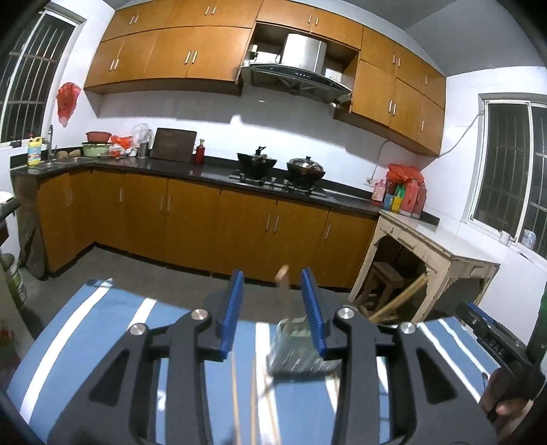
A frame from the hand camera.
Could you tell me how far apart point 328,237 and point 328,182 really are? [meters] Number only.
0.67
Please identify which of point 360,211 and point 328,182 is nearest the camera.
point 360,211
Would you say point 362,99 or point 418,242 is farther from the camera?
point 362,99
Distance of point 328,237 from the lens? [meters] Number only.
1.52
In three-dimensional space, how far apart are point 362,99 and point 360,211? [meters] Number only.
0.93
